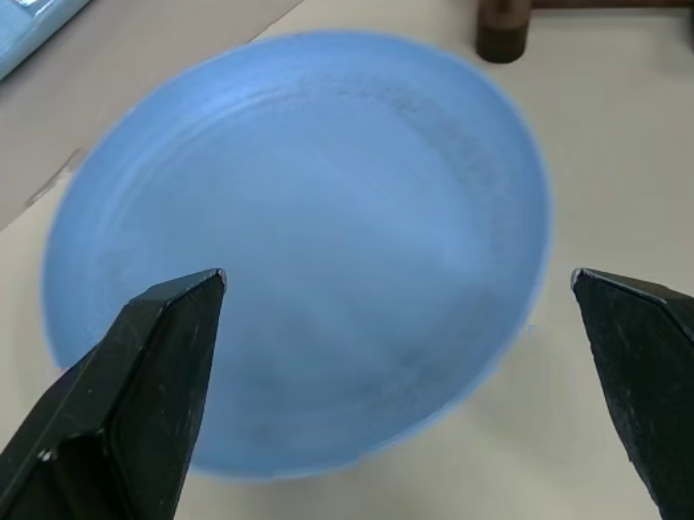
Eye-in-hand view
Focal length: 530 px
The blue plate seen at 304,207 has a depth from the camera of 23.5 cm.
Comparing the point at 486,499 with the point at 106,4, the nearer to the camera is the point at 486,499.
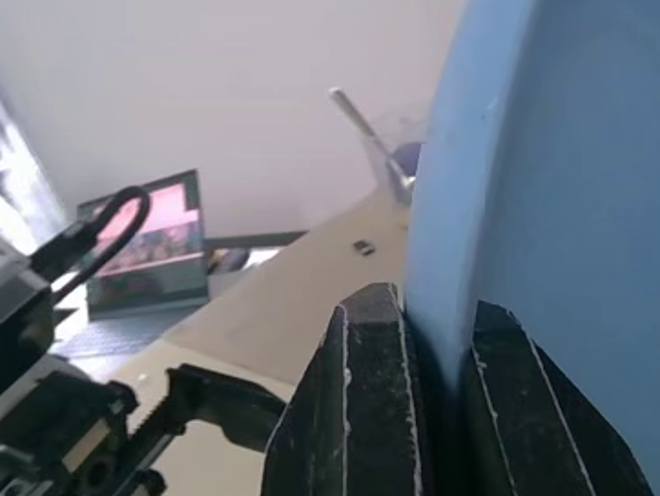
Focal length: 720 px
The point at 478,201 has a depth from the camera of 7.3 cm.
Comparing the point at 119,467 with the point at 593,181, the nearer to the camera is the point at 593,181.
